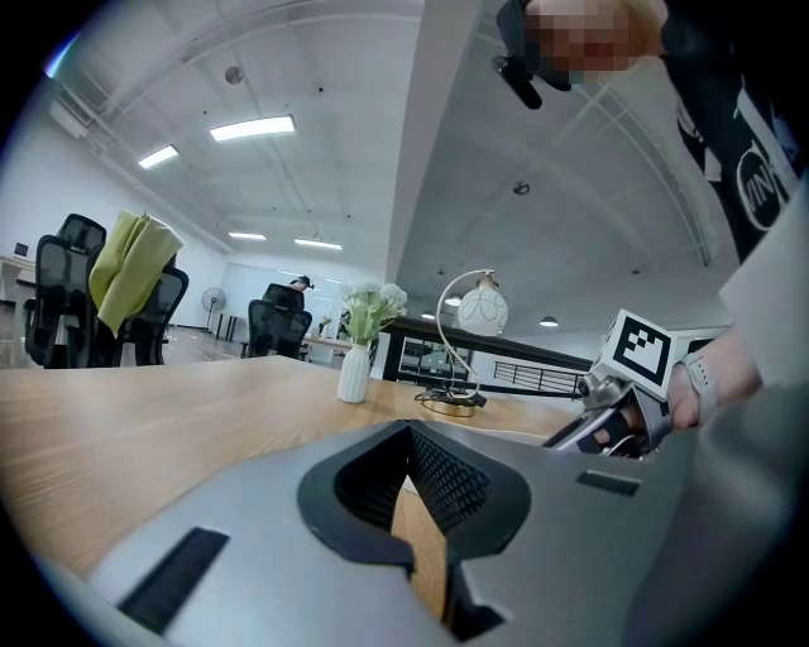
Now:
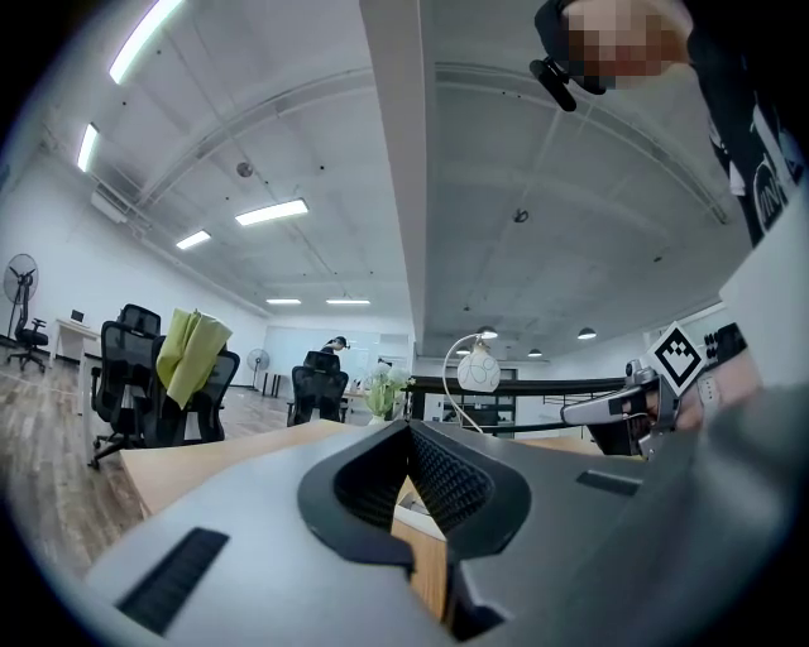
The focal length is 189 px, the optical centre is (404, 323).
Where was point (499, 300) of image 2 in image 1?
[474, 271]
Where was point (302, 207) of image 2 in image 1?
[289, 126]
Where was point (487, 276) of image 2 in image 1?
[468, 244]
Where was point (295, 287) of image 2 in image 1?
[262, 222]
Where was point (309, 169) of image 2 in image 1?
[305, 89]
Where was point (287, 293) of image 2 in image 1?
[253, 228]
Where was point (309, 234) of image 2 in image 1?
[288, 160]
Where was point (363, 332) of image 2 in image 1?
[329, 281]
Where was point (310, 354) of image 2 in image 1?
[271, 287]
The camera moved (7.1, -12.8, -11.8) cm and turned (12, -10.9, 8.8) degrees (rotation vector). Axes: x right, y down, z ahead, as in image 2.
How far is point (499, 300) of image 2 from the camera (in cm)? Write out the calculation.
In image 1: (474, 271)
Lens distortion: small
Corrected for the turn = (474, 271) rotated by (-12, 10.9, -8.8) degrees = (508, 296)
Disparity in x = 508 − 499 = 9 px, too small to triangulate
Estimated depth ≈ 494.4 cm
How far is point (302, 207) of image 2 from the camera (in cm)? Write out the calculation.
In image 1: (289, 126)
Lens distortion: too large to triangulate
Estimated depth ≈ 199.7 cm
